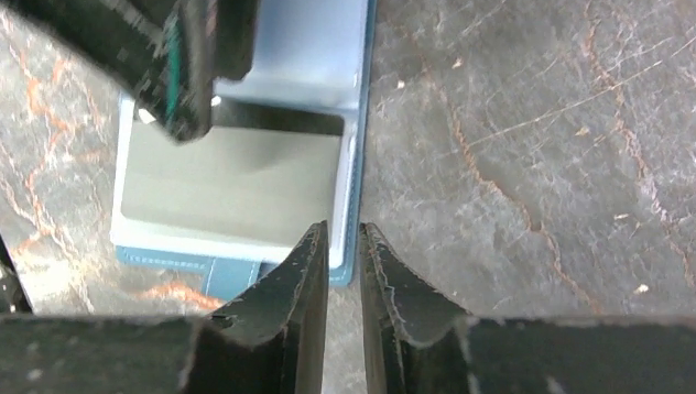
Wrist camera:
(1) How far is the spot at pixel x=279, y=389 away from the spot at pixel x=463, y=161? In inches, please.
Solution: Somewhere around 6.2 inches.
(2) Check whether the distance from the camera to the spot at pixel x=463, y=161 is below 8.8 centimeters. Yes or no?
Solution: No
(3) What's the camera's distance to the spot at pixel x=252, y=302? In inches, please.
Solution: Somewhere near 3.3 inches.
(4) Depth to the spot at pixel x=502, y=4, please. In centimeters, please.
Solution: Roughly 18.4 centimeters.
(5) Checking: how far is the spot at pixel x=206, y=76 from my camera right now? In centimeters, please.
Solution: Its depth is about 12.6 centimeters.
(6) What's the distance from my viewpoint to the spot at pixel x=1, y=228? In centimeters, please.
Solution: It's about 21.6 centimeters away.
